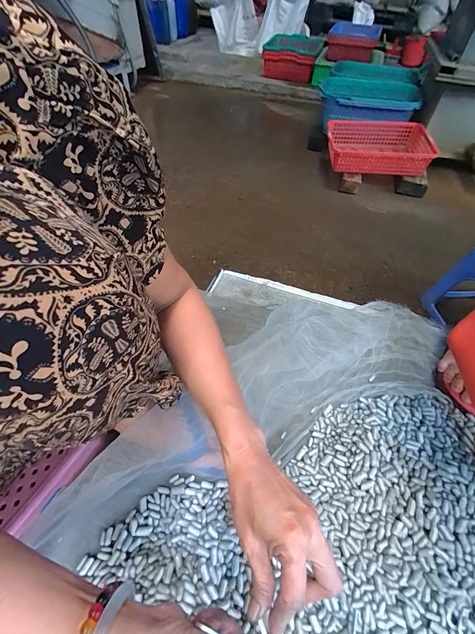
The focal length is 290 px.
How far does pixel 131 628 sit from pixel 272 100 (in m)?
2.57

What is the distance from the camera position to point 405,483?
0.42 m

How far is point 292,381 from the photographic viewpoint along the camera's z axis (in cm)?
50.5

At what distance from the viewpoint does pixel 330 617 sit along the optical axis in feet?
1.10

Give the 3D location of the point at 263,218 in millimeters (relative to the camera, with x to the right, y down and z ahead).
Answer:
(100, -379, 1123)

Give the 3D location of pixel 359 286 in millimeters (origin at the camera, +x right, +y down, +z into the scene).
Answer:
(374, -94, 894)

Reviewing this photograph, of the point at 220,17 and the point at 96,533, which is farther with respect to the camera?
the point at 220,17

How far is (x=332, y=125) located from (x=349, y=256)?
30.54 inches

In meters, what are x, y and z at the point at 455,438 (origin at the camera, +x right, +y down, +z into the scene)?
(0.332, 0.186, 0.446)

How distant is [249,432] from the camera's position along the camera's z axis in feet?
0.93

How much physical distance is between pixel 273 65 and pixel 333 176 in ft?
4.15

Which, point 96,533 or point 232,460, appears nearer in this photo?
point 232,460

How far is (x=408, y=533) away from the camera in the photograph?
383 millimetres

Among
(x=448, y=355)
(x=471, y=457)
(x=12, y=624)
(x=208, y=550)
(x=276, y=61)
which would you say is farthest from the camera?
(x=276, y=61)

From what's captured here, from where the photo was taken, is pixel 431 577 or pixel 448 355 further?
pixel 448 355

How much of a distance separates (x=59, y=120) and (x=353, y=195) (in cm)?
133.3

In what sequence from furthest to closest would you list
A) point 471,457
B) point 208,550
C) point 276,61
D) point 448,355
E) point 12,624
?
point 276,61 → point 448,355 → point 471,457 → point 208,550 → point 12,624

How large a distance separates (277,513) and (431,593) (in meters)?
0.30

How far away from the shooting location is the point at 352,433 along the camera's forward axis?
0.45 metres

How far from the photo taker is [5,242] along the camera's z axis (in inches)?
4.10

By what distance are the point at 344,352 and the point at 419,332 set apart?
0.21 metres

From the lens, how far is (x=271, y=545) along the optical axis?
0.23 metres

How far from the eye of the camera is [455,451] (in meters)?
0.43
